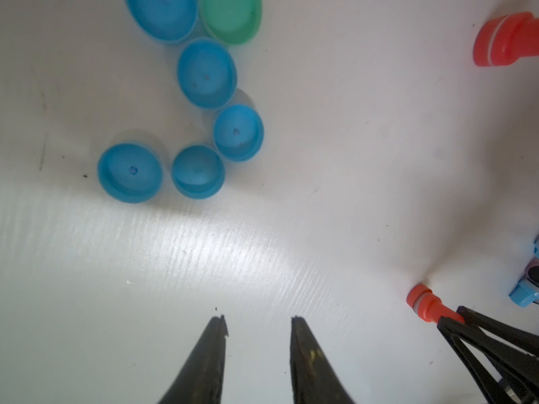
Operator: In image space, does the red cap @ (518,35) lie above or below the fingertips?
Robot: above
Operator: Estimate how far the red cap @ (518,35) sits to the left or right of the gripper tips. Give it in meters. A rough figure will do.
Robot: 0.15 meters to the right
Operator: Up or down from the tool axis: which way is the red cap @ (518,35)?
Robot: up
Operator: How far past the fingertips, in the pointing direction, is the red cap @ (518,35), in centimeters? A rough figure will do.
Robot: 10 centimeters
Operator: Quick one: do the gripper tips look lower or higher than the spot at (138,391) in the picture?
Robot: higher
